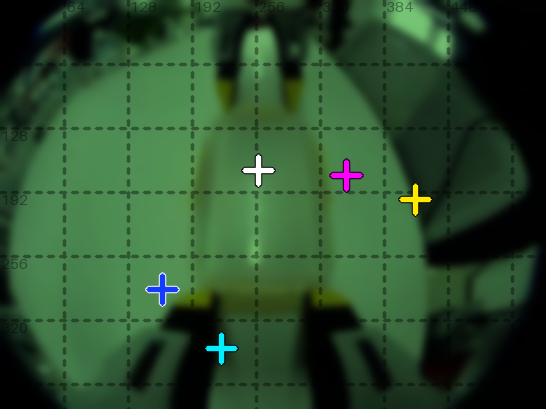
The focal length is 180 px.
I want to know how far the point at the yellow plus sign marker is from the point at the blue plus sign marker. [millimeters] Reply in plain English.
Roughly 279 mm.
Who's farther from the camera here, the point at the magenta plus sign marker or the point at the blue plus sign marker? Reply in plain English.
It would be the point at the magenta plus sign marker.
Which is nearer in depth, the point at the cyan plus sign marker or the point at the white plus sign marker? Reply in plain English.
The point at the cyan plus sign marker sits closer.
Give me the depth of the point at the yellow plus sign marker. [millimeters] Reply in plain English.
Roughly 167 mm.
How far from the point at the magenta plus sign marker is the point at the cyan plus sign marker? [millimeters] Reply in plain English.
I get 188 mm.
